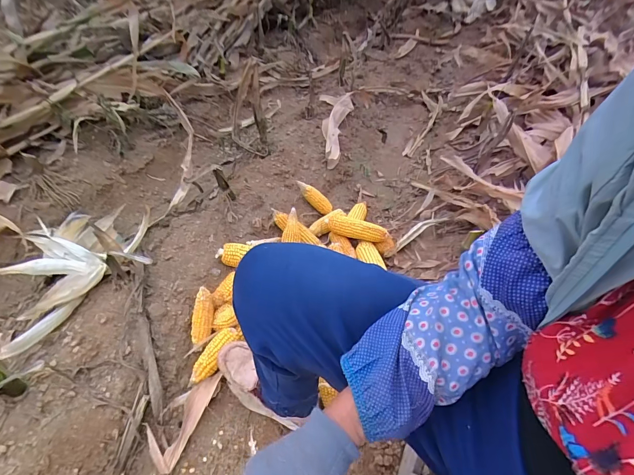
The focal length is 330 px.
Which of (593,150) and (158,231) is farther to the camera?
(158,231)

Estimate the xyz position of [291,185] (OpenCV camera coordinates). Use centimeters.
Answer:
(-8.5, -17.2, 109.1)

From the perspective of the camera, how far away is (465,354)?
28.7 cm

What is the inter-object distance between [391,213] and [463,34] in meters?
1.733

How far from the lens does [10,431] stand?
576 mm

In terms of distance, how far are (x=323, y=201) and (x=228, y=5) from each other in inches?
55.02

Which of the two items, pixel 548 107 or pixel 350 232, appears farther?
pixel 548 107

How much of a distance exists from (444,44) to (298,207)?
175.5 cm

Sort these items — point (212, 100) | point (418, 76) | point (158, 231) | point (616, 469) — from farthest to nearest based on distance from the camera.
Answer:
1. point (418, 76)
2. point (212, 100)
3. point (158, 231)
4. point (616, 469)

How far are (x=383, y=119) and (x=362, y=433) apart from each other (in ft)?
4.620

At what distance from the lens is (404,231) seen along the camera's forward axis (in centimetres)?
100.9

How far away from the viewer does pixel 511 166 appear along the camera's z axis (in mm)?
1035

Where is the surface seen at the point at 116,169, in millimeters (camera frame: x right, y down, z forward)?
(-705, -238, 1152)

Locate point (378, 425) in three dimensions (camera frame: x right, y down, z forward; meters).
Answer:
(0.052, 0.159, 0.277)

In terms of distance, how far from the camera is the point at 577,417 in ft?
0.604

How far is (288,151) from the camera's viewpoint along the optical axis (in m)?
1.163

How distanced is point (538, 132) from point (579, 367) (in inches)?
43.86

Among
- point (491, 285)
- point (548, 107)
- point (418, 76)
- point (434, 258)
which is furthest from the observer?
point (418, 76)

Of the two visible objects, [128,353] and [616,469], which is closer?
[616,469]

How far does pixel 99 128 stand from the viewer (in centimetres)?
114.8

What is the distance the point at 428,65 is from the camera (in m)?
1.846

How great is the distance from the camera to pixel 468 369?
0.285 metres

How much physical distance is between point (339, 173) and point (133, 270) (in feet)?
2.431
